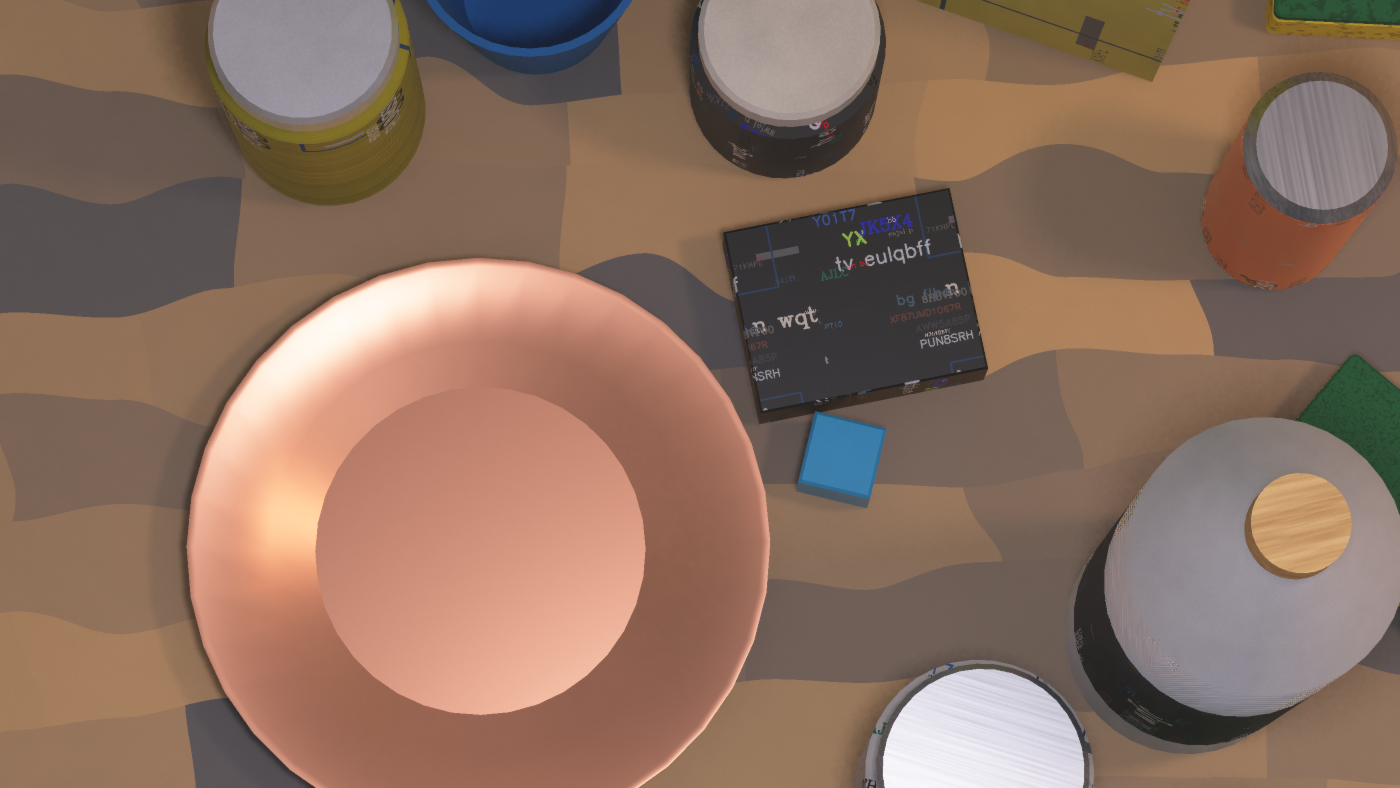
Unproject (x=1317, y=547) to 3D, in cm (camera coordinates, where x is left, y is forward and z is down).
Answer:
(-18.3, 135.9, 4.6)

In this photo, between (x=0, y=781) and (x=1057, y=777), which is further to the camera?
(x=0, y=781)

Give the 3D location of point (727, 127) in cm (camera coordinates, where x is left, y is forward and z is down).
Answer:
(-1.0, 163.4, -9.5)

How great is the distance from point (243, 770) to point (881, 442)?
0.852ft

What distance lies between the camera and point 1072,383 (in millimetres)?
1681

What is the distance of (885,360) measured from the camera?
1.655 m

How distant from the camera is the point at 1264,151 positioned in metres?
1.559

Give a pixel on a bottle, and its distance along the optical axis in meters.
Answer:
(1234, 586), 1.393 meters

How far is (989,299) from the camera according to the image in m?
1.686

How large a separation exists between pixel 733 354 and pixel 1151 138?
0.175 meters

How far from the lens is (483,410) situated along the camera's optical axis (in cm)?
167.4

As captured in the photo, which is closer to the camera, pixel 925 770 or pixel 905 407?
pixel 925 770

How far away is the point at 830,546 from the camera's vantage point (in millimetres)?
1671

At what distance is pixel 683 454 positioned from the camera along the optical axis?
166.4 cm

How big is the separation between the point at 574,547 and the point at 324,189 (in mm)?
159

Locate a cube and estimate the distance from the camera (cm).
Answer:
(841, 459), 164.9 cm

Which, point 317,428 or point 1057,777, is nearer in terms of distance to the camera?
point 1057,777

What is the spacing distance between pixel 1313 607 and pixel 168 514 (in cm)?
47.2

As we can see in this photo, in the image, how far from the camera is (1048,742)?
1.523 m
